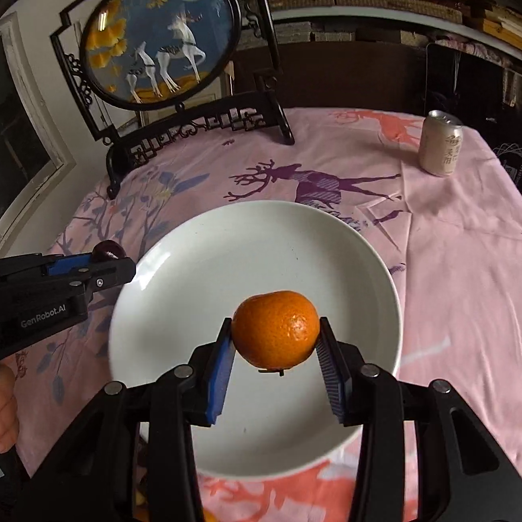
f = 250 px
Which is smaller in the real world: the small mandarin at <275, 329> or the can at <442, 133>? small mandarin
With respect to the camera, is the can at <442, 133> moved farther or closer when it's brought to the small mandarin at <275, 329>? closer
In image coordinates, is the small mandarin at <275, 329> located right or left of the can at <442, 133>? left
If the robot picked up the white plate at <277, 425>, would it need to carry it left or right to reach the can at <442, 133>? right
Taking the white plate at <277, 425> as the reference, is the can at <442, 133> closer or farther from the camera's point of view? farther
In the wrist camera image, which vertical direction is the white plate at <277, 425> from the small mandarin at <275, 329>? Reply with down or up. down
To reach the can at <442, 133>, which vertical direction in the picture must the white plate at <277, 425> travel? up
